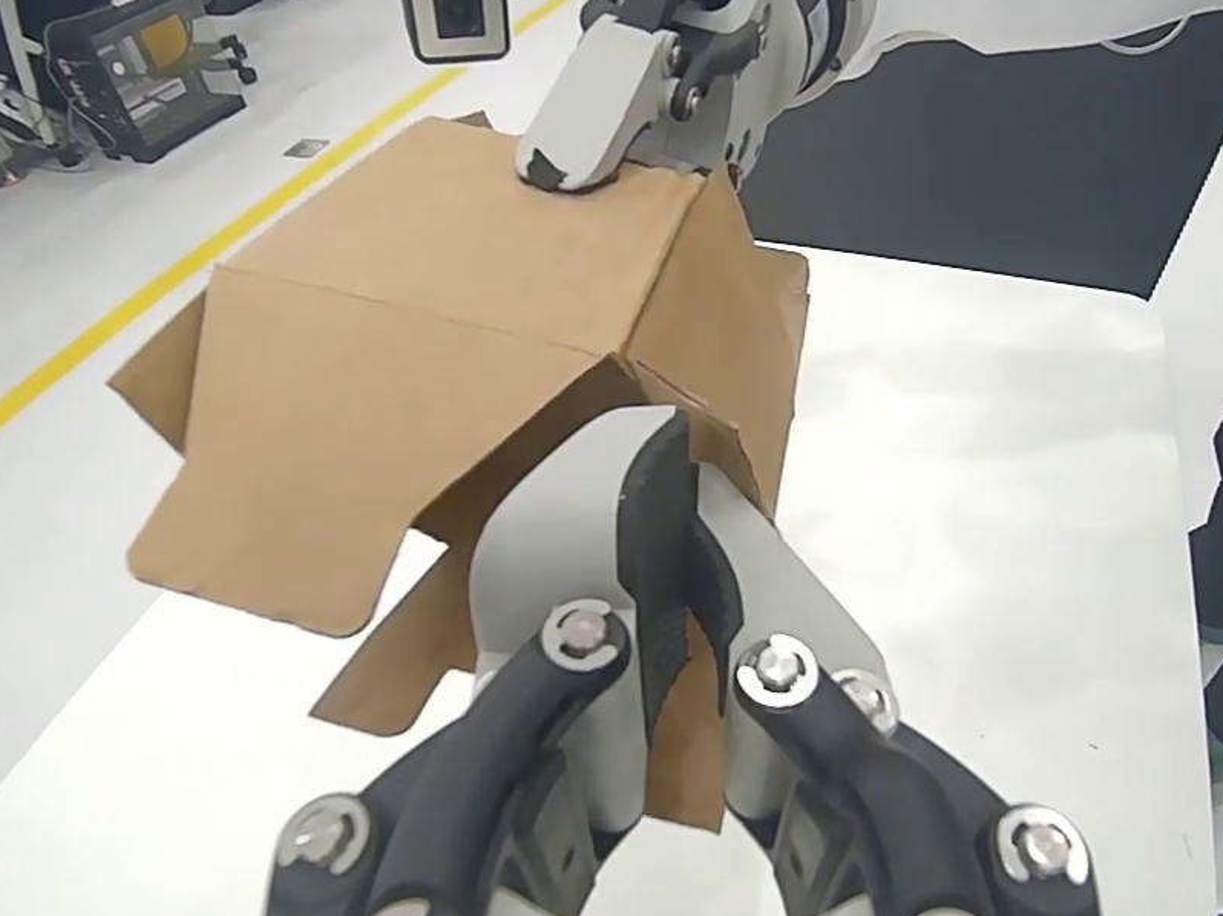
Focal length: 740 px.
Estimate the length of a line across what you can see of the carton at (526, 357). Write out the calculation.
Real size ≈ 15.6 cm
Edges: (149, 582), (746, 226)
Size in pixels = √((746 - 149)² + (582 - 226)²) = 695 px
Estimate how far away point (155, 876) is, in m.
0.348
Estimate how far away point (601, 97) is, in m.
0.174
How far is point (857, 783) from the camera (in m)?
0.074
